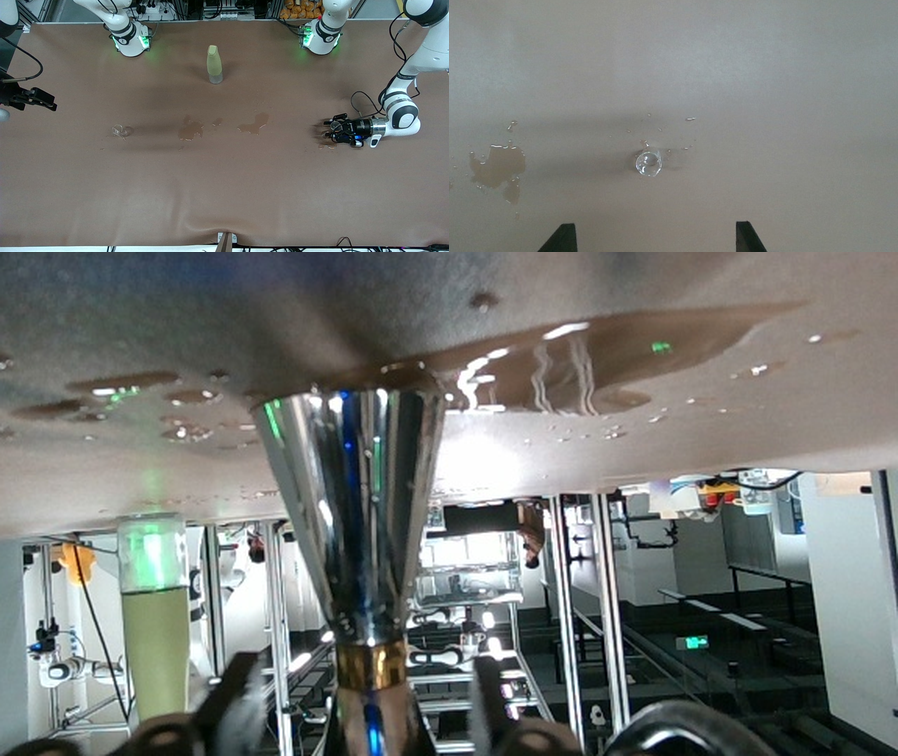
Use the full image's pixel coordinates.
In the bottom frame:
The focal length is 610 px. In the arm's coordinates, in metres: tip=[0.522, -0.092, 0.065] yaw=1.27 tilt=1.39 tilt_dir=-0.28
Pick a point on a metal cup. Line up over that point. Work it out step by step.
Metal cup: at (358, 510)
Going straight down, the gripper lands at: (339, 455)
Offset right in the image ≈ 0.008 m
Offset up in the image ≈ 0.057 m, ignoring height (the point only appears below the landing spot because of the viewpoint)
Image right, in the arm's axes = (cos(yaw), sin(yaw)) = (cos(1.27), sin(1.27)) = (0.296, 0.955)
Image up, in the arm's axes = (-sin(yaw), cos(yaw)) = (-0.955, 0.296)
Move = offset right × image right + offset up × image up = 0.008 × (0.296, 0.955) + 0.057 × (-0.955, 0.296) = (-0.052, 0.025) m
Target = tip + move = (0.522, -0.092) + (-0.052, 0.025) = (0.470, -0.067) m
Distance to move = √((-0.052)² + 0.025²) = 0.058 m
Lined up before the move (within 0.02 m)? 0.058 ≥ 0.02, so no
